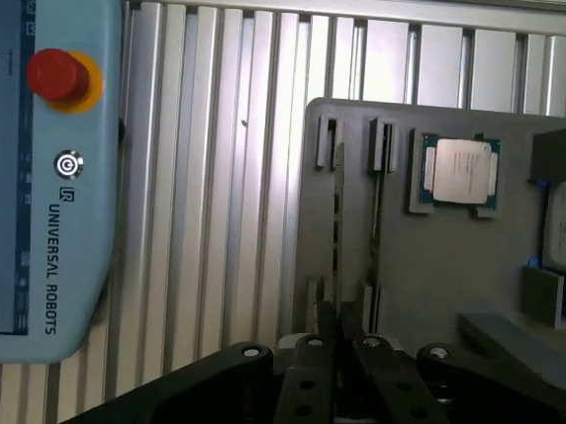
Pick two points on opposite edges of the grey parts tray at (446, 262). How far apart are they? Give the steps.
Actual span: about 16.9 cm
Opposite edges: (299, 219), (538, 239)
Span in the image = sqrt((538 - 299)^2 + (239 - 219)^2) = 240 px
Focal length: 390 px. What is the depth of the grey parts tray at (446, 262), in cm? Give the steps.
Depth = focal length * actual span / span in the image = 390 * 16.9 / 240 = 27.5 cm
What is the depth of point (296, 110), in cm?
27.9
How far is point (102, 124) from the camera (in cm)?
23.4
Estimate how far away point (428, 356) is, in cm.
9.9
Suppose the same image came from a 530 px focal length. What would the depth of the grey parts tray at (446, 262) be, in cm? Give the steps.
Depth = focal length * actual span / span in the image = 530 * 16.9 / 240 = 37.3 cm
